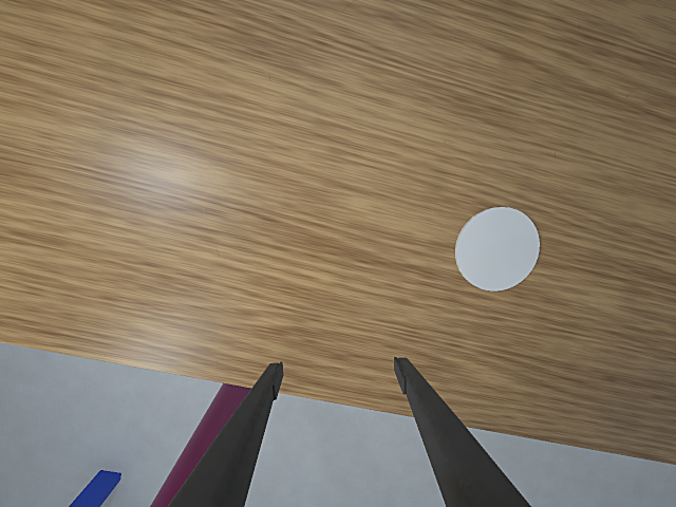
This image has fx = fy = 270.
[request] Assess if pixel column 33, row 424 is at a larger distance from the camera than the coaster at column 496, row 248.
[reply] yes
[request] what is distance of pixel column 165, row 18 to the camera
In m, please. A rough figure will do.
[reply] 0.23
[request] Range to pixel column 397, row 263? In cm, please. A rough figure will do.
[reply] 28
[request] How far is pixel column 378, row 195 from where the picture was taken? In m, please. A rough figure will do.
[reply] 0.26
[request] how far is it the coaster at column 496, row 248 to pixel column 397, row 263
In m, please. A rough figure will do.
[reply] 0.10
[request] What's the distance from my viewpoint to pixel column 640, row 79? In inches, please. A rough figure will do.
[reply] 10
